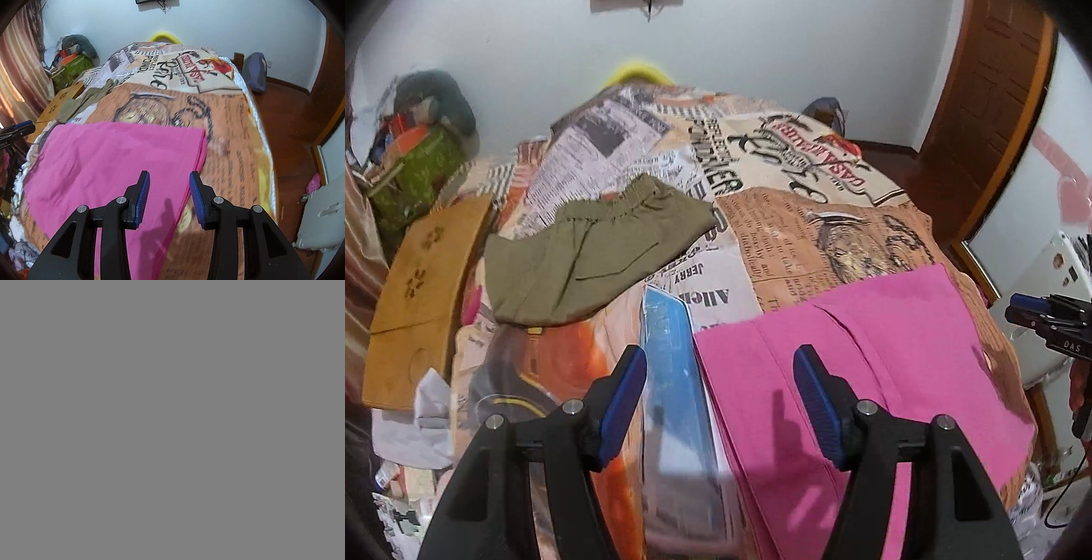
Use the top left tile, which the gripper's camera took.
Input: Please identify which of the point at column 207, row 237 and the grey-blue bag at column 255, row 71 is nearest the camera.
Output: the point at column 207, row 237
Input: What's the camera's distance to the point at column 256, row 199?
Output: approx. 0.179m
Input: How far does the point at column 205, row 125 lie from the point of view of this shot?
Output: approx. 0.271m
